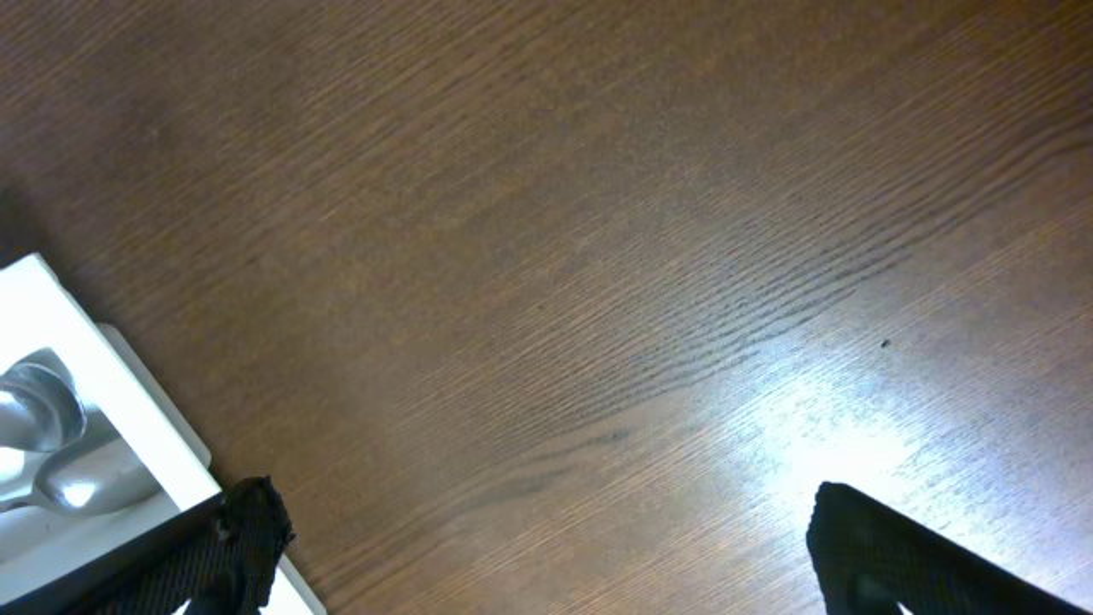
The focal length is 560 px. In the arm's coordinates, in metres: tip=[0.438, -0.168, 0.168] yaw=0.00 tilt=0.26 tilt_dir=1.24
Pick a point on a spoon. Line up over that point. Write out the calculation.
Spoon: at (43, 421)
Spot straight below the gripper: (511, 313)
Error right in the picture ≈ -0.206 m
Error up in the picture ≈ -0.042 m
Picture right, in the arm's axes = (cos(yaw), sin(yaw)) = (cos(0.00), sin(0.00)) = (1.000, 0.000)
Picture up, in the arm's axes = (-sin(yaw), cos(yaw)) = (0.000, 1.000)
Move = error right · picture right + error up · picture up = -0.206 · (1.000, 0.000) + (-0.042) · (0.000, 1.000) = (-0.206, -0.042) m
Goal = tip + move = (0.438, -0.168) + (-0.206, -0.042) = (0.232, -0.210) m
Length of the move = √((-0.206)² + (-0.042)²) = 0.210 m
Lined up before the move (within 0.02 m)? 0.210 ≥ 0.02, so no
